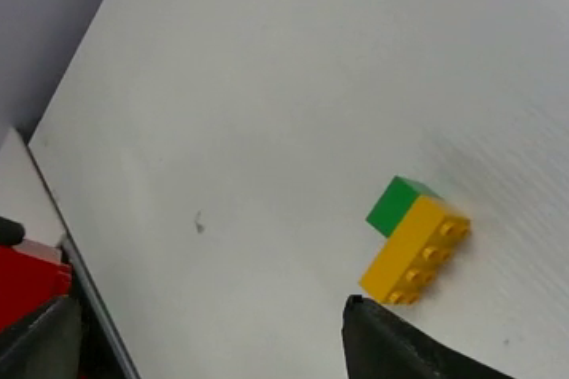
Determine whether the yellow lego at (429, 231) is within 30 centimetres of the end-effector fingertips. Yes.
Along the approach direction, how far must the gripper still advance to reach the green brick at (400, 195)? The along-axis distance from the fingertips to the green brick at (400, 195) works out to 15.9 centimetres.
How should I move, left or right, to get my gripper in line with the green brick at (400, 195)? To reach the green brick at (400, 195), the hand has to go right.
